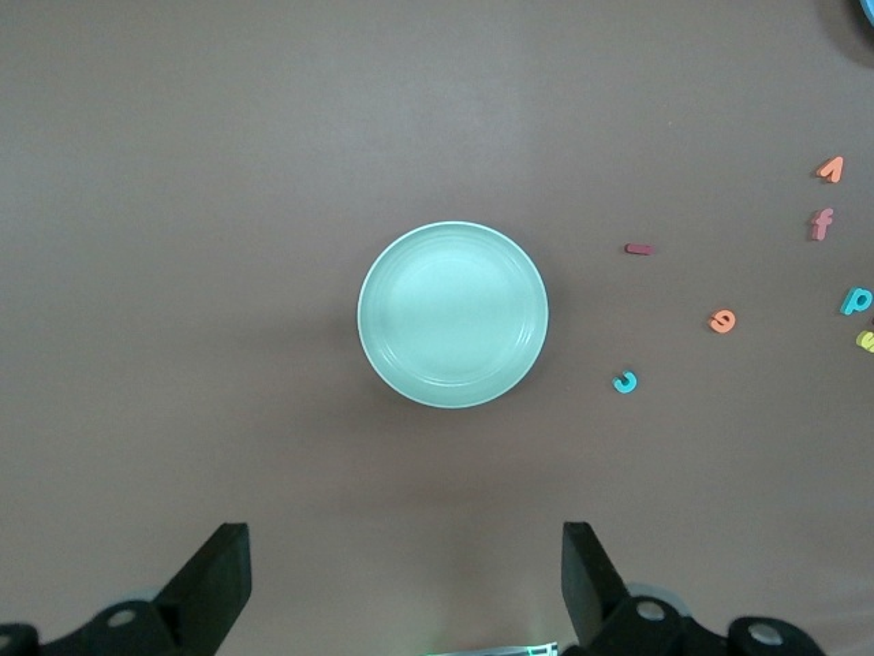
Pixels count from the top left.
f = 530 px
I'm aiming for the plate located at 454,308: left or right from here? right
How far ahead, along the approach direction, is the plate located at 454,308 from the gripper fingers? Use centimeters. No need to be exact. roughly 41 centimeters
